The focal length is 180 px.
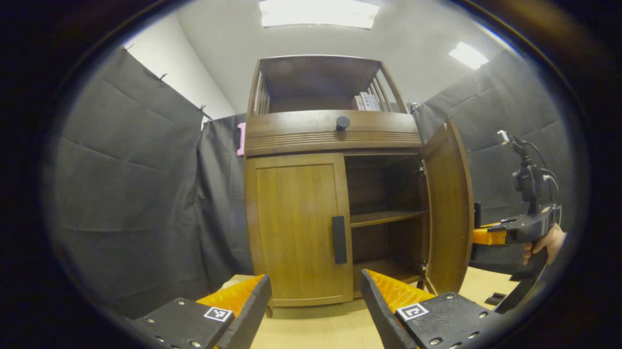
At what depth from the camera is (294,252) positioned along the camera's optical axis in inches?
11.70

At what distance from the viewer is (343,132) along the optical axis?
0.353m

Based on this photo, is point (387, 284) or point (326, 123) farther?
point (326, 123)

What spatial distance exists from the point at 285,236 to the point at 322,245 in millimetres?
72

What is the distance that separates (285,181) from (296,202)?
49 mm

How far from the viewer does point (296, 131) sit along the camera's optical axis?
1.131 ft

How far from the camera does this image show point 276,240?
11.78 inches

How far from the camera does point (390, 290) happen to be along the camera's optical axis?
0.086m

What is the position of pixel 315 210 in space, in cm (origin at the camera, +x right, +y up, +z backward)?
(0.9, -7.5, -31.8)

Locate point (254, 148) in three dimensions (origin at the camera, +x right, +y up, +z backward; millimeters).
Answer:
(-110, 58, -328)

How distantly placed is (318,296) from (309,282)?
48 mm

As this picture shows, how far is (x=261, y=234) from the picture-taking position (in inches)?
11.76

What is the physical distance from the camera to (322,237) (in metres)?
0.308

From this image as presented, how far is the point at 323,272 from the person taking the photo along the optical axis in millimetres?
294

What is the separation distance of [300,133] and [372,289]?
12.59 inches

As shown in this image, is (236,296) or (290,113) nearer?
(236,296)
